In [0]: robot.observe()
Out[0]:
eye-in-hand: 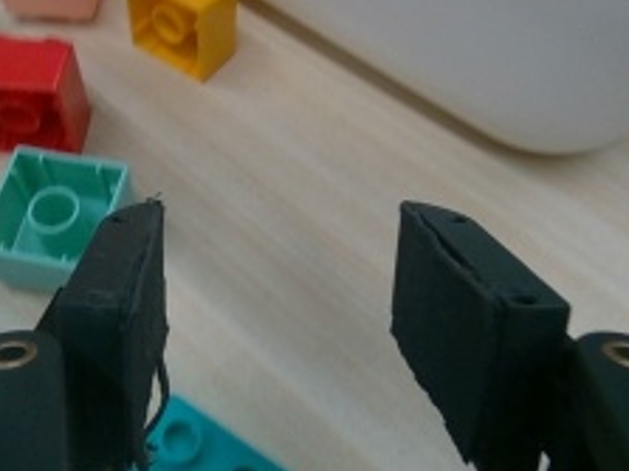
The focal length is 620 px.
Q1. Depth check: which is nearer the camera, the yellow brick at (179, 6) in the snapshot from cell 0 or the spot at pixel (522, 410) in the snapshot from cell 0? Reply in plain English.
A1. I'd say the spot at pixel (522, 410) in the snapshot from cell 0.

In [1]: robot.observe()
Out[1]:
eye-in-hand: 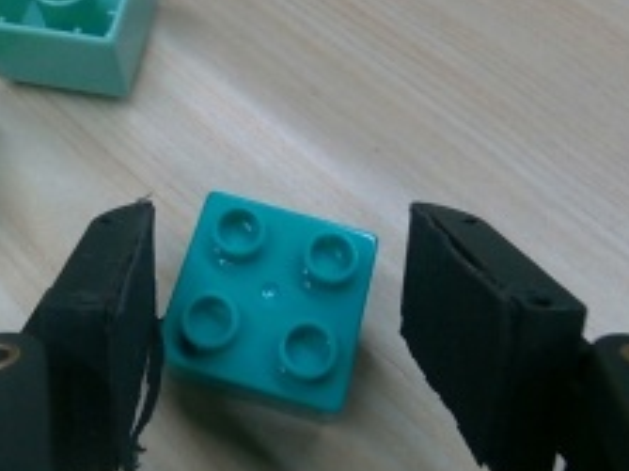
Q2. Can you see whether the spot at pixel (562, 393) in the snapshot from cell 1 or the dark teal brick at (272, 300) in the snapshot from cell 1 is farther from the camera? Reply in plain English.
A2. That would be the dark teal brick at (272, 300) in the snapshot from cell 1.

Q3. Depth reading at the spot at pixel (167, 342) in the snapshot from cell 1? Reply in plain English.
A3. Somewhere near 9.3 cm.

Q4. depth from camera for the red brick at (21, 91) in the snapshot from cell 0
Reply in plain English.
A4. Roughly 15.3 cm.

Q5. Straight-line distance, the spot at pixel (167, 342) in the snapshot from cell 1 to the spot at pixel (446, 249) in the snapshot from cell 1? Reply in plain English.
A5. Around 4.3 cm, point to point.

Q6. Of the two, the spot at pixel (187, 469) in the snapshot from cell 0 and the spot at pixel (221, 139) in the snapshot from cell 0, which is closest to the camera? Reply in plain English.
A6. The spot at pixel (187, 469) in the snapshot from cell 0, it seems.

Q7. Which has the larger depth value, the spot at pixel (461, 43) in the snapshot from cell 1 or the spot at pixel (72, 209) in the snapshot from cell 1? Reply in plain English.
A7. It would be the spot at pixel (461, 43) in the snapshot from cell 1.

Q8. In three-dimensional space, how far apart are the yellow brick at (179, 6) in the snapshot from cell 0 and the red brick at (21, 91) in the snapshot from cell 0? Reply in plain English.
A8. ~5.6 cm

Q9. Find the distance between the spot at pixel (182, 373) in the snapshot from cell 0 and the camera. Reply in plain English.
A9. 15.3 cm from the camera.

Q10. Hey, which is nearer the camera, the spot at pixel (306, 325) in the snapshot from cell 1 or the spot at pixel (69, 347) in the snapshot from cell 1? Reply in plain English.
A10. The spot at pixel (69, 347) in the snapshot from cell 1 is in front.

